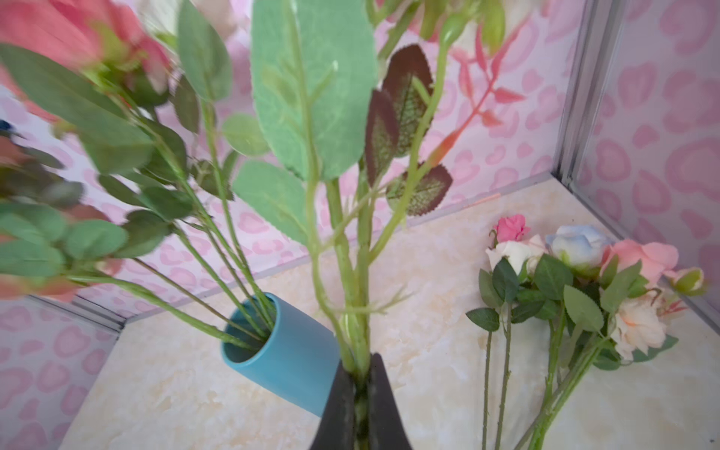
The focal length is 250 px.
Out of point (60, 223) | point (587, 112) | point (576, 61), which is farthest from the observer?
point (587, 112)

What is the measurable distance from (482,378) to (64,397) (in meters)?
0.942

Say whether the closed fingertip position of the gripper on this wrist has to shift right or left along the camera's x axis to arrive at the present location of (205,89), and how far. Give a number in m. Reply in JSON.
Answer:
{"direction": "left", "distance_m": 0.120}

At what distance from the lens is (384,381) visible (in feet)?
0.258

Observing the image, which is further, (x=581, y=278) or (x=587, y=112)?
(x=587, y=112)

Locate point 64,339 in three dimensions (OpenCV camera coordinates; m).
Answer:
(-0.744, 0.268, 0.636)

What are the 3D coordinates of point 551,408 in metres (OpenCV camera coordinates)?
(0.213, 0.189, 0.277)

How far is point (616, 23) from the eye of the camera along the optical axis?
33.7 centimetres

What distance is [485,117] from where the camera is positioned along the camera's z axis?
442 millimetres

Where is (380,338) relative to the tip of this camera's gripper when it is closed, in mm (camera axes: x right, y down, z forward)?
(39, 125, 325)

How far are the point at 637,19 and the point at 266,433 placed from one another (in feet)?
2.449

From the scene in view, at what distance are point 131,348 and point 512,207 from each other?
0.930 metres

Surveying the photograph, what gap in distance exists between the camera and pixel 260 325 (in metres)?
0.280

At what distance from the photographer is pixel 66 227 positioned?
172mm

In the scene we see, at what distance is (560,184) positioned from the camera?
0.476 meters

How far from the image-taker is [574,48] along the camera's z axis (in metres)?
0.381

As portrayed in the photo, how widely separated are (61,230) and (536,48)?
57.1 cm

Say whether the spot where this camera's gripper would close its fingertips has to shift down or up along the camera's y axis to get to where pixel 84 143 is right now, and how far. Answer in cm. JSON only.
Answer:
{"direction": "up", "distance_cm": 10.2}

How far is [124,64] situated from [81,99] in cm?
4.6

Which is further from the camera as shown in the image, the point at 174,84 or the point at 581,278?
the point at 581,278

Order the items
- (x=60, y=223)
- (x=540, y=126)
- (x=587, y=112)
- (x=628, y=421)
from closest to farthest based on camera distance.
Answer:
(x=60, y=223), (x=628, y=421), (x=587, y=112), (x=540, y=126)

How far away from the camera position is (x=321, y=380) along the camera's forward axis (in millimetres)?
295

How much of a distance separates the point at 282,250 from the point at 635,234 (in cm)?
67.5

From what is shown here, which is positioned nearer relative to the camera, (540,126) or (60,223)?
(60,223)

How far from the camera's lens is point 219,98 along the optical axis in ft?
0.680

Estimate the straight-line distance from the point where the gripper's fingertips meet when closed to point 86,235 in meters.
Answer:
0.214

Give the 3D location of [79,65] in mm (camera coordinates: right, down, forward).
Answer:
(-199, -108, 180)
